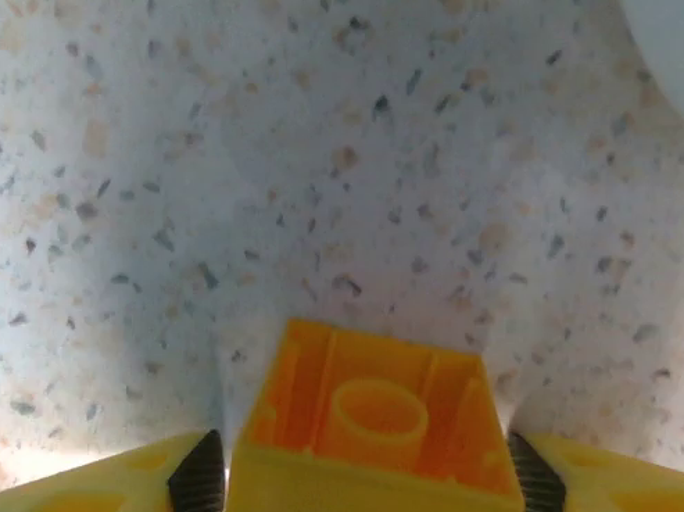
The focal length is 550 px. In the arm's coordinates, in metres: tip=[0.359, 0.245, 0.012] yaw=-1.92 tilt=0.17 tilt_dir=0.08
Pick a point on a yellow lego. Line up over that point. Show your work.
Yellow lego: pixel (375, 418)
Where the gripper would land: (363, 457)
Gap right in the picture ≈ 0.002 m
Gap up in the picture ≈ 0.017 m
Picture right, in the arm's axes = (cos(yaw), sin(yaw)) = (cos(-1.92), sin(-1.92)) = (-0.342, -0.940)
Picture up, in the arm's axes = (-sin(yaw), cos(yaw)) = (0.940, -0.342)
Move = gap right × picture right + gap up × picture up = 0.002 × (-0.342, -0.940) + 0.017 × (0.940, -0.342) = (0.015, -0.008) m
Goal = tip + move = (0.359, 0.245) + (0.015, -0.008) = (0.374, 0.237) m
Length of the move = √(0.015² + (-0.008)²) = 0.017 m
Lined up before moving (within 0.02 m)? 0.017 < 0.02, so yes
